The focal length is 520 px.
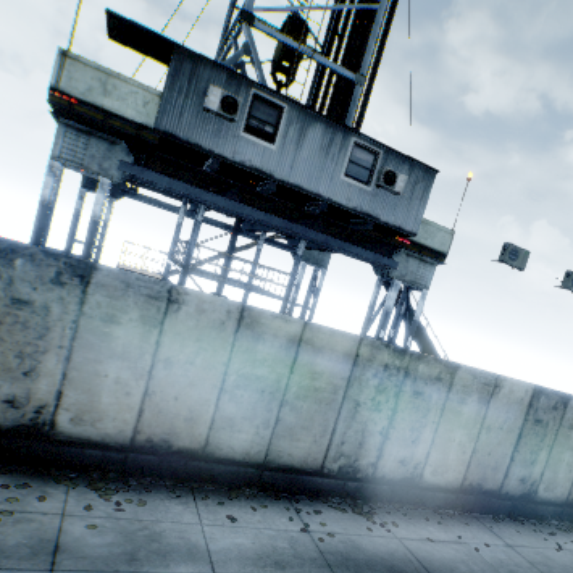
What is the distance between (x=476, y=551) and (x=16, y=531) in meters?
7.82

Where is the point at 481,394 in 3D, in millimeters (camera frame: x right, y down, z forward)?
(4500, 2484, 11108)

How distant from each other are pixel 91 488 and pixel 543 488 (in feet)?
34.5

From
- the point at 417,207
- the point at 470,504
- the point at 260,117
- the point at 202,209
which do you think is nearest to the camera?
the point at 470,504

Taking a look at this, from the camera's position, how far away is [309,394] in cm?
996

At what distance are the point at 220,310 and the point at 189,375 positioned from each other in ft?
4.12

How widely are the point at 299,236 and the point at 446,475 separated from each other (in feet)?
27.3

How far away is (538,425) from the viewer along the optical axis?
11.7m

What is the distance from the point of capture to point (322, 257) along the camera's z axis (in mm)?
24869

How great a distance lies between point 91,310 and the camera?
8.83m

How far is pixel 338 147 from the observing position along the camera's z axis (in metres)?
13.4

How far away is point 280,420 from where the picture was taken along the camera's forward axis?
9.85 m

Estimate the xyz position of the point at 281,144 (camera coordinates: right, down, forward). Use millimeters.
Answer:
(8, -3256, 13024)

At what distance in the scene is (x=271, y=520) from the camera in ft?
28.5

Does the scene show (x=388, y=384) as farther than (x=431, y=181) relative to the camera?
No

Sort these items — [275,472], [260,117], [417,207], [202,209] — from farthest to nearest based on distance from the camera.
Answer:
[202,209] → [417,207] → [260,117] → [275,472]

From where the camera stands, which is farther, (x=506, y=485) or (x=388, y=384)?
(x=506, y=485)

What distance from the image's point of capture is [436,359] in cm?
1068

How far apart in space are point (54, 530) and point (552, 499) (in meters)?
11.5

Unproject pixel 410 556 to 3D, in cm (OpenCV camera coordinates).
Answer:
(222, 485, 847)

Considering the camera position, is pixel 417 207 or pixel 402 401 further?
pixel 417 207

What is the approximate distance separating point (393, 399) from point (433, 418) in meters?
1.18

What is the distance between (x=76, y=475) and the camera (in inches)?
343
